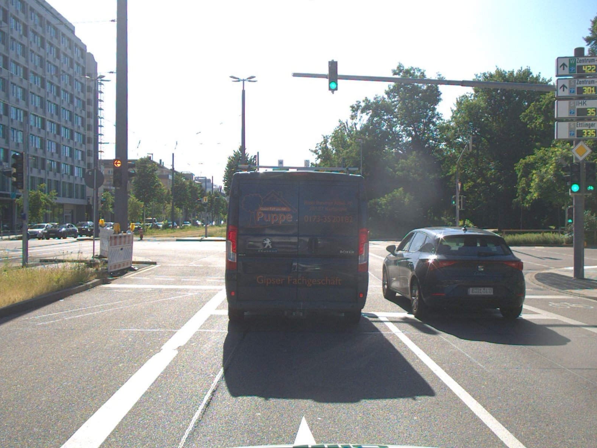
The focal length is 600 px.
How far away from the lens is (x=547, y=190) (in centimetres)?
3815

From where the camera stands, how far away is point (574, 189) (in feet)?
157

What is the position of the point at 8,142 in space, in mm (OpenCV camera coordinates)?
(-37155, -10003, 77839)

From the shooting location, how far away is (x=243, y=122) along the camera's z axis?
48574 millimetres

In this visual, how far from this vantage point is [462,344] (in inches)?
301

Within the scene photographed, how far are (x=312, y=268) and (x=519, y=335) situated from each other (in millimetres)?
2988

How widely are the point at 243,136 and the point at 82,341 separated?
41.9 metres

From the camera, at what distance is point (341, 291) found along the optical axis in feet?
27.2

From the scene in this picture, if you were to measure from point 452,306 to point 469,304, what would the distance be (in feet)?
0.91

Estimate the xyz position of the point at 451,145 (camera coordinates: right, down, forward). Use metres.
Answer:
(17.57, -8.58, 68.87)

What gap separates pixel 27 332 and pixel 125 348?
5.88 feet

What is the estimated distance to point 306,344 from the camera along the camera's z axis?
750 cm

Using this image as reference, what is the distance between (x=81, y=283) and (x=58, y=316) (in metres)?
3.90

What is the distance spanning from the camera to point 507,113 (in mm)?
67288

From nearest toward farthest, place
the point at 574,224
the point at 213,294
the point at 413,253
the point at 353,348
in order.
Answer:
the point at 353,348 → the point at 413,253 → the point at 213,294 → the point at 574,224

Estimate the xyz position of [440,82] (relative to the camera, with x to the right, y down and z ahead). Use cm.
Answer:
(410, -389, 1732)

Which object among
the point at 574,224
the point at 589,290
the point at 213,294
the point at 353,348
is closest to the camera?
the point at 353,348

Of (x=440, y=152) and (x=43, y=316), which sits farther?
(x=440, y=152)

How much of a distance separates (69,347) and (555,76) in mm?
14575

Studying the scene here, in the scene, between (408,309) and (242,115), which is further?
(242,115)

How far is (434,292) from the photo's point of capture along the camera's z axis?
9281mm

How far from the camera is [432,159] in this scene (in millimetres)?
63087

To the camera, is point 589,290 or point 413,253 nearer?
point 413,253
